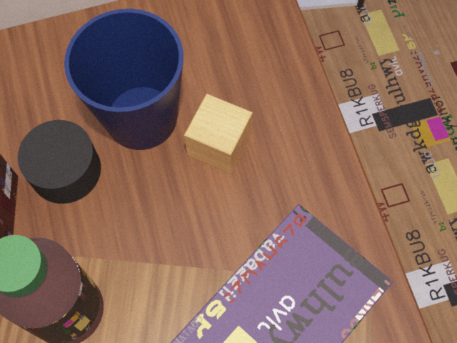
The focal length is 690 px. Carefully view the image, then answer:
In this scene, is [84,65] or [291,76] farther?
[291,76]

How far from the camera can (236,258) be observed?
1.568ft

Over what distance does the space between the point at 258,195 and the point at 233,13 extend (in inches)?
6.20

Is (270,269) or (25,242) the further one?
(270,269)

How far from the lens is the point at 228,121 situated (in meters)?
0.478

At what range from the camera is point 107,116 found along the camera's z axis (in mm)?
441

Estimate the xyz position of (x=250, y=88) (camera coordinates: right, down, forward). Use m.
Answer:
(0.017, -0.063, 0.528)

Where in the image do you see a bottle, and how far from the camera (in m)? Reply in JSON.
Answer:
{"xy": [47, 291], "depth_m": 0.370}

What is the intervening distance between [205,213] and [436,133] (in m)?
1.067

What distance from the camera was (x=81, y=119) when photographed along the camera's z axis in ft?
1.711

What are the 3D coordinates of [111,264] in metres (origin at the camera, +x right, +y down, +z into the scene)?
(-0.081, 0.064, 0.477)

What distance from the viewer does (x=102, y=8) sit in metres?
0.560

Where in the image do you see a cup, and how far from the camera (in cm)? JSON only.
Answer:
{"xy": [128, 75], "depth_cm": 51.2}

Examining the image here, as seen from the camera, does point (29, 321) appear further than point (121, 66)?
No

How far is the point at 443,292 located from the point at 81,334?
1025mm

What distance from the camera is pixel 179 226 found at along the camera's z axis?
48.8cm

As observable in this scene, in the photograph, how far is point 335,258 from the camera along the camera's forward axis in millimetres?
386

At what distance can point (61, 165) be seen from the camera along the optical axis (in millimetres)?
474
